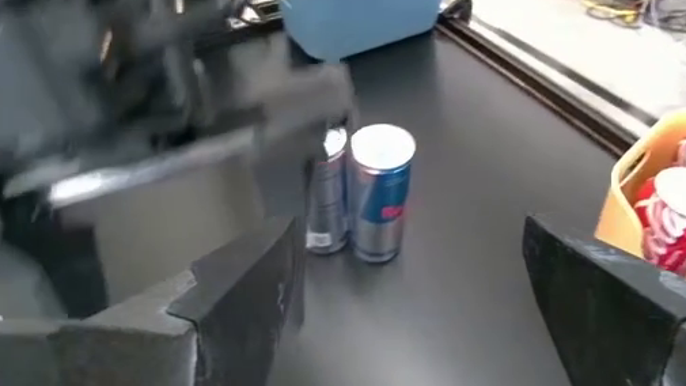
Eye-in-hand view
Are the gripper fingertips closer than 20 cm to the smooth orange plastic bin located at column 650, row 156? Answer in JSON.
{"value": false}

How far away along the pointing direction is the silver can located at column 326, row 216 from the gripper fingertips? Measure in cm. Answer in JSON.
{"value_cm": 26.9}

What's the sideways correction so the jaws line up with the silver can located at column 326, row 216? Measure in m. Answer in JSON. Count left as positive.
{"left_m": 0.049}

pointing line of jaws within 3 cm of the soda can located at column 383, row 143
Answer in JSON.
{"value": false}

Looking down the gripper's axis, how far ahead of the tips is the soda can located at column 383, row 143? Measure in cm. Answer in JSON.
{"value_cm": 25.2}

